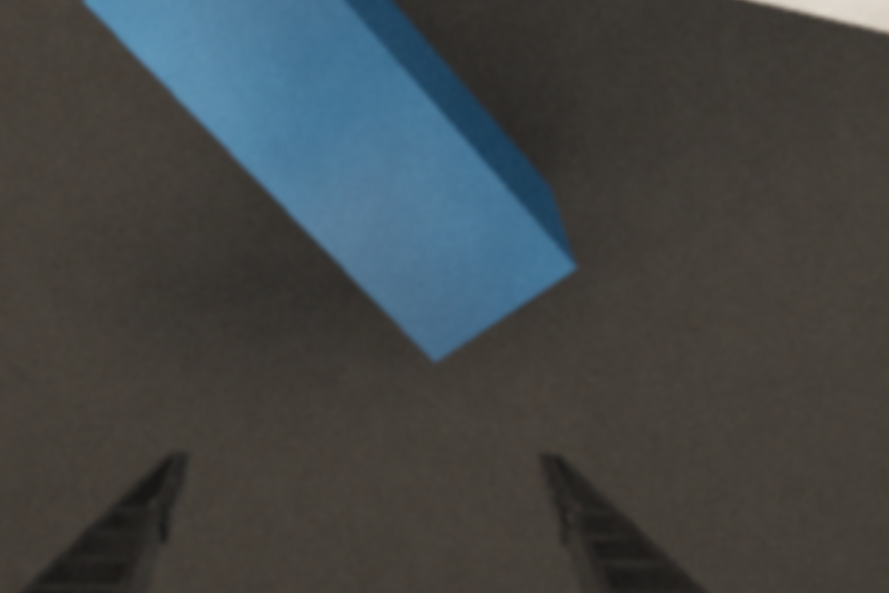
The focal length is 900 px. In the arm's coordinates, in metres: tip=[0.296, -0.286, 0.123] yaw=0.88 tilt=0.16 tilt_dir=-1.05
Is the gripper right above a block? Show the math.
Block: pixel (337, 104)
Spot straight below the gripper: (382, 231)
Gap right in the image ≈ -0.009 m
Gap up in the image ≈ 0.058 m
Image right, in the arm's axes = (cos(yaw), sin(yaw)) = (cos(0.88), sin(0.88)) = (0.637, 0.771)
Image up, in the arm's axes = (-sin(yaw), cos(yaw)) = (-0.771, 0.637)
Move = gap right × image right + gap up × image up = -0.009 × (0.637, 0.771) + 0.058 × (-0.771, 0.637) = (-0.050, 0.030) m
Target = tip + move = (0.296, -0.286) + (-0.050, 0.030) = (0.246, -0.256) m
Distance to move = √((-0.050)² + 0.030²) = 0.058 m
Lined up (within 0.02 m)? 0.058 ≥ 0.02, so no
